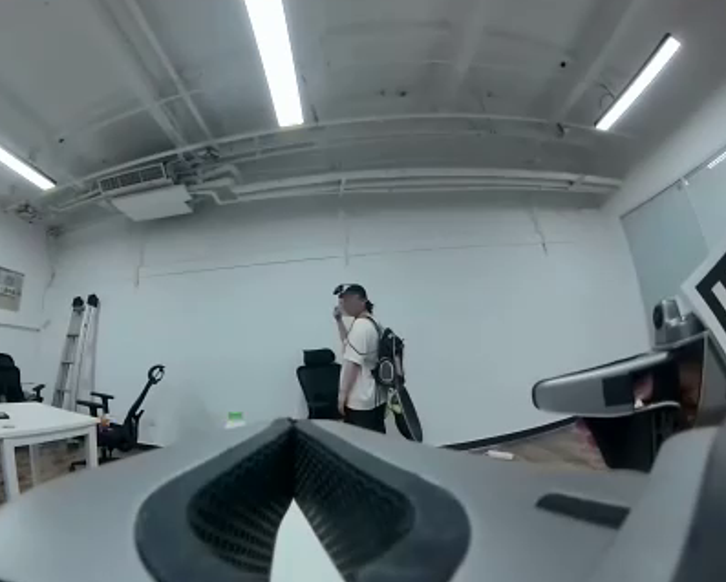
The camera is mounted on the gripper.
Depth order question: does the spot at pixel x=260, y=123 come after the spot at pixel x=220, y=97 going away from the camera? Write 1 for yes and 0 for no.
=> 1
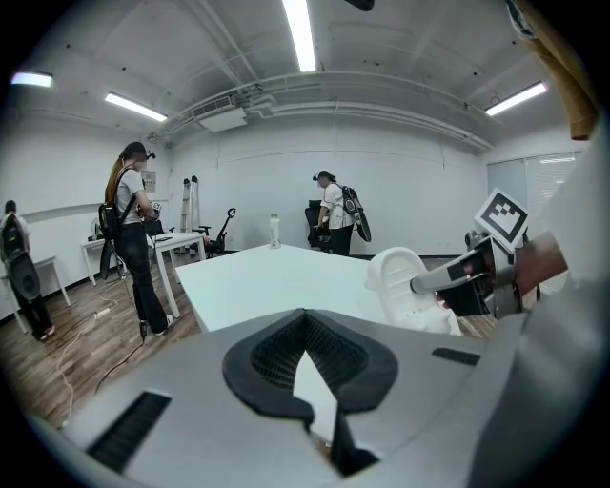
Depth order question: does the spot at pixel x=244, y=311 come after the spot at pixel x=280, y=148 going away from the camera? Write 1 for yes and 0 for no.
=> 0
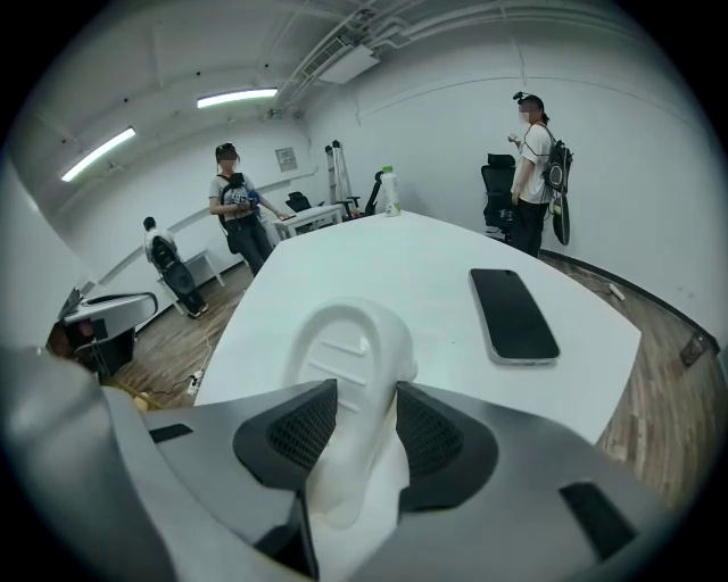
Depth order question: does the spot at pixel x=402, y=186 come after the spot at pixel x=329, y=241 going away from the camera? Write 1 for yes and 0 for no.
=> 1
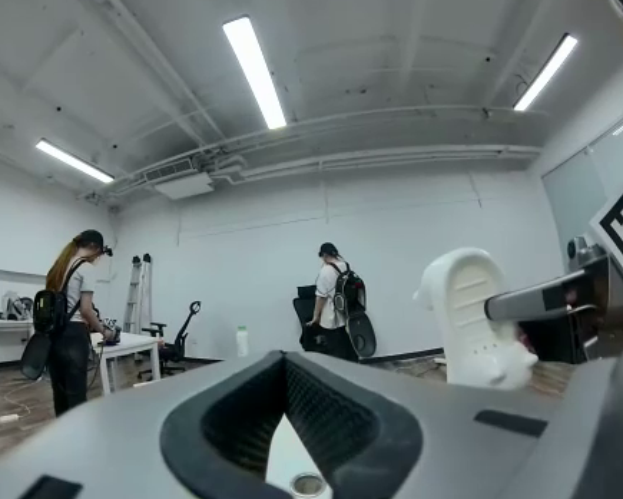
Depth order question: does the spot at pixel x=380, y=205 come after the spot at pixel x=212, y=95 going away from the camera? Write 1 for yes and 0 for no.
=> 1
